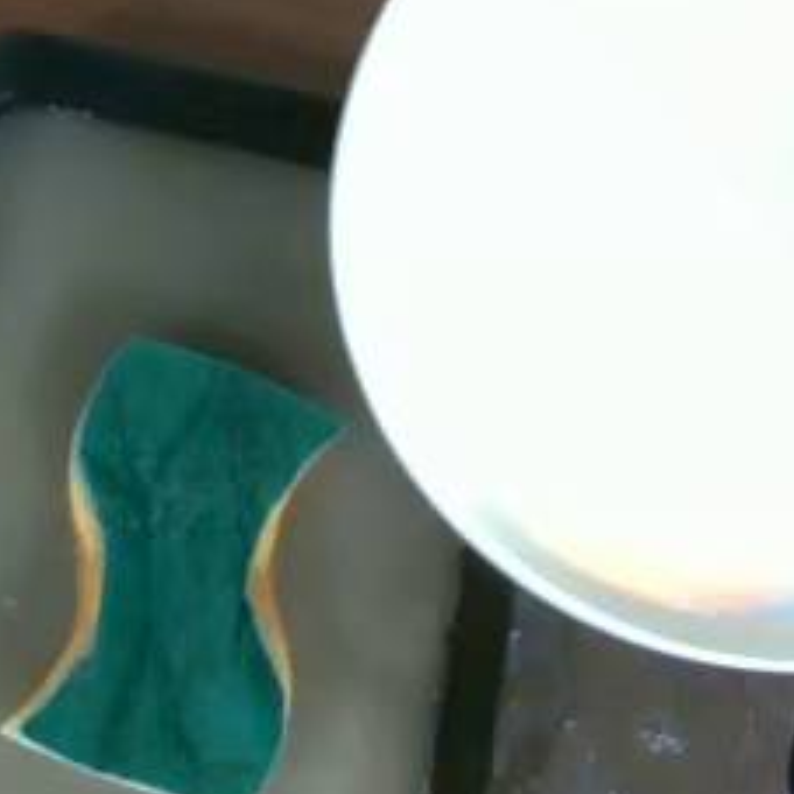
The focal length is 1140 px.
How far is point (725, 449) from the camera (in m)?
0.256
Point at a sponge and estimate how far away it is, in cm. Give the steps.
Pixel: (159, 701)
Opposite edges: (131, 785), (232, 364)
Size in pixels = sqrt((232 - 131)^2 + (785 - 364)^2) = 433 px
Actual size: about 11.1 cm
Distance = focal length * actual size / size in pixels = 1140 * 11.1 / 433 = 29.2 cm
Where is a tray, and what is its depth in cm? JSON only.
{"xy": [19, 71], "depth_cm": 35.1}
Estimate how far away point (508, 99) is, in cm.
24.6
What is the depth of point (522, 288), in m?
0.255
